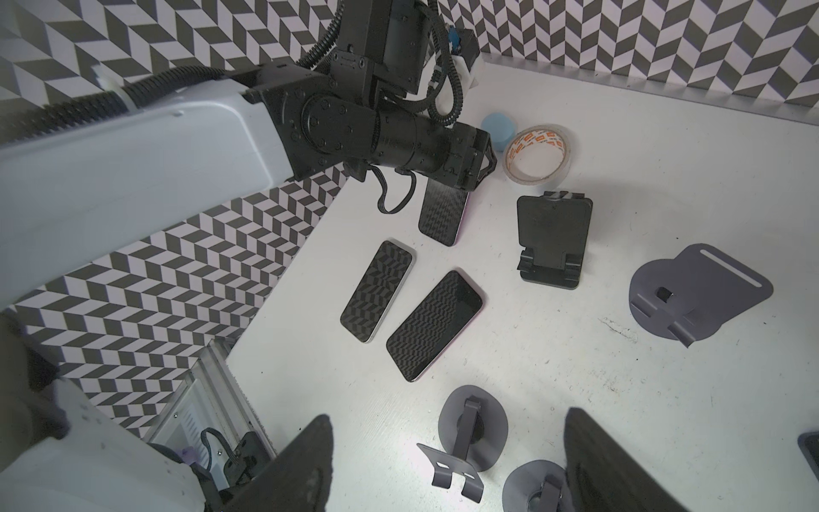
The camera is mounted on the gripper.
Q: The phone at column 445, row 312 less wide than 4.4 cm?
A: No
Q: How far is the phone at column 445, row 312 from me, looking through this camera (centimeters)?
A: ~38.9 cm
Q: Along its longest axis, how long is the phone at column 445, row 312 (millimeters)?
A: ~145 mm
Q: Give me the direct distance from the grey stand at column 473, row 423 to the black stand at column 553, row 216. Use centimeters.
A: ~22.8 cm
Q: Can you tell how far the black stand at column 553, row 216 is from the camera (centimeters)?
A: ~28.3 cm
